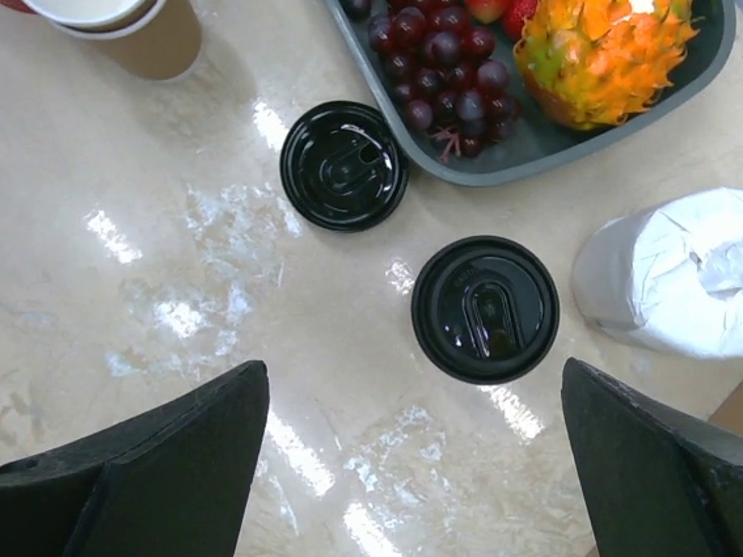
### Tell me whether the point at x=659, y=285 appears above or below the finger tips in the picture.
above

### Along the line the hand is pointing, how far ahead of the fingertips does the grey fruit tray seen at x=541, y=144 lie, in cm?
~27 centimeters

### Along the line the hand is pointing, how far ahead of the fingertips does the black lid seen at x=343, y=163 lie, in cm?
~24 centimeters

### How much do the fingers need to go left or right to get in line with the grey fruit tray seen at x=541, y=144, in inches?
4 inches right

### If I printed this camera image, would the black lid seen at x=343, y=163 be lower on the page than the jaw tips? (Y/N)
N

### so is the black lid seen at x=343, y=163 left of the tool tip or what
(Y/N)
Y

